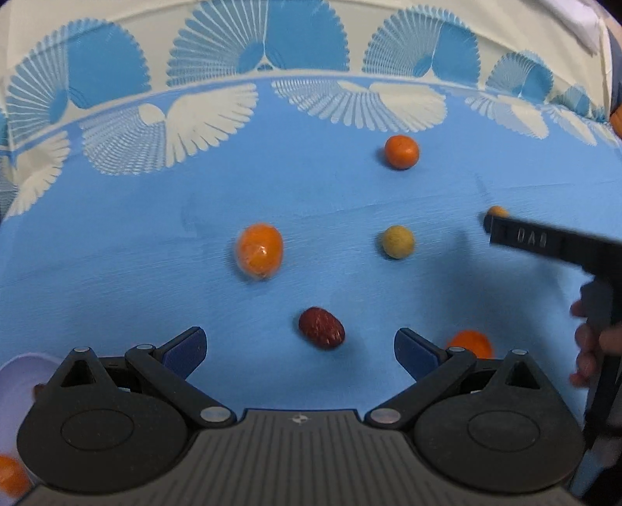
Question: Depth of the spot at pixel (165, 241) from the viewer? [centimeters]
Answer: 23.8cm.

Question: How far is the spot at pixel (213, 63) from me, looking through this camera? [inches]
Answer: 13.2in.

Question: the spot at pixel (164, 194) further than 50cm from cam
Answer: No.

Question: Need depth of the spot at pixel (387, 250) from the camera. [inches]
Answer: 8.8in.

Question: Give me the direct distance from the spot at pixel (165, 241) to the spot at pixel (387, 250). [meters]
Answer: 0.191m.

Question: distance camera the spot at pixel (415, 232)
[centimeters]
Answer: 24.1cm.

